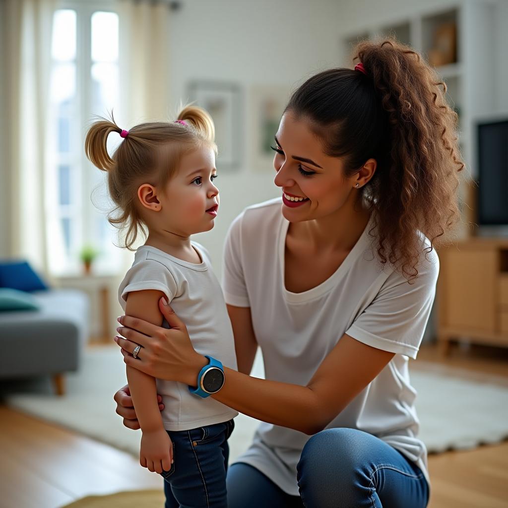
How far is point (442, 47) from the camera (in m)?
5.96
